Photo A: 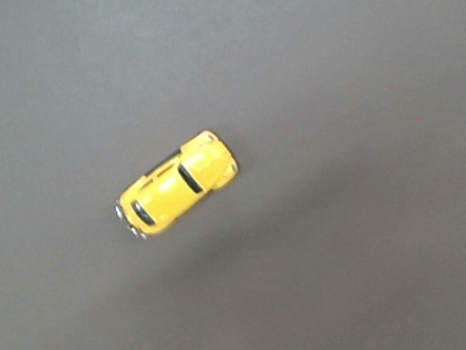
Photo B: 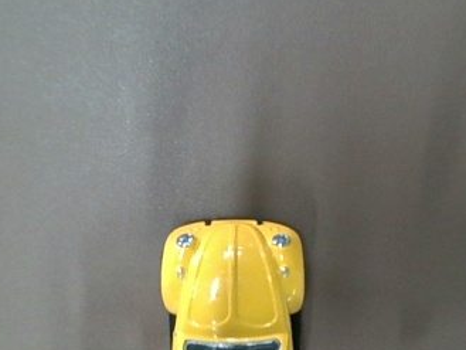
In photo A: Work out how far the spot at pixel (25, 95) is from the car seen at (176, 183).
14.9 centimeters.
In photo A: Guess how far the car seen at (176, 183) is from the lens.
46.2 centimeters.
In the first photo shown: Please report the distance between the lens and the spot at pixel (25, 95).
48.1 centimeters.
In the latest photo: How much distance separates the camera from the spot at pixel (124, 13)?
19.1 centimeters.
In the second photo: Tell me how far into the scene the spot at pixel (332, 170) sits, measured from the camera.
19.3 centimeters.
